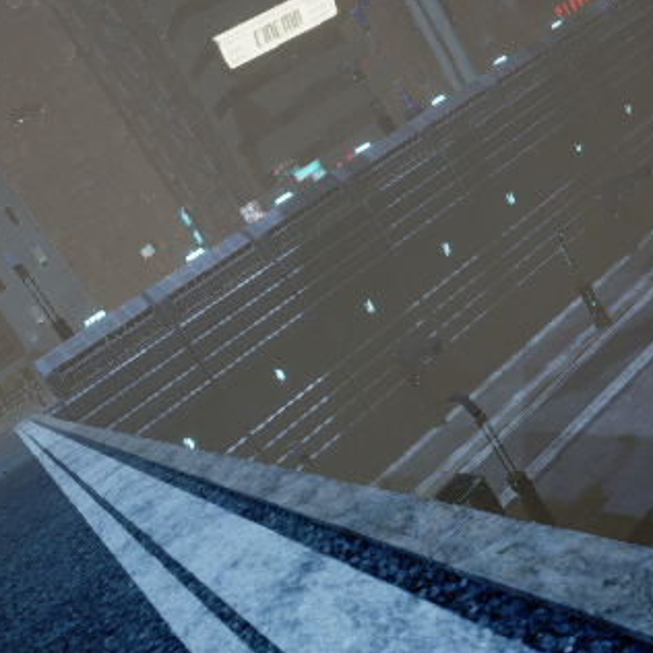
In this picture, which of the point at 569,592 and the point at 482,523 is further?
the point at 482,523

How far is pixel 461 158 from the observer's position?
38103mm

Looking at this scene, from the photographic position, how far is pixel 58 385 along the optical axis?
89.4 feet

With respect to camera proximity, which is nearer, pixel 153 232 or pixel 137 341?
pixel 137 341

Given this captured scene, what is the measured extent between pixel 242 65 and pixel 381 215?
17.4 m

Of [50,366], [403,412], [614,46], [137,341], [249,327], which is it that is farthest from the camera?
[614,46]

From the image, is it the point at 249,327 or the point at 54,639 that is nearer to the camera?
the point at 54,639

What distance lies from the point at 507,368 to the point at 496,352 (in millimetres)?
1291

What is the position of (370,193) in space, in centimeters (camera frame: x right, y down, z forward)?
(218, -694, 3559)

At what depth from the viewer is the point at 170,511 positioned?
469cm

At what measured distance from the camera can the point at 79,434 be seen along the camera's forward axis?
11983mm

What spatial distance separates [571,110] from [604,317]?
14729mm

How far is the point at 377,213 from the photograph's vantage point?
35221mm

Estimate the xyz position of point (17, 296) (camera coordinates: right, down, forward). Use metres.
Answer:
(-19.19, -1.80, 39.46)

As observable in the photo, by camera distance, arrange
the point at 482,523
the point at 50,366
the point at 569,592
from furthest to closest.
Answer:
the point at 50,366, the point at 482,523, the point at 569,592

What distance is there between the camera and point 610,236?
4319 cm

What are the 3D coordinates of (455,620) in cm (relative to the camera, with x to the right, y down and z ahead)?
(40, 94, 211)

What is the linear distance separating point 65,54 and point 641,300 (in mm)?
57887

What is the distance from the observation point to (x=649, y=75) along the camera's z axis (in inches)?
1828

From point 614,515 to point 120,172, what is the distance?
60.0 m

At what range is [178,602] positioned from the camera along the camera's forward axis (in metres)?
3.24

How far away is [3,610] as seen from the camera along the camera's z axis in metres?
4.76

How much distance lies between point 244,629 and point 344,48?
5137cm
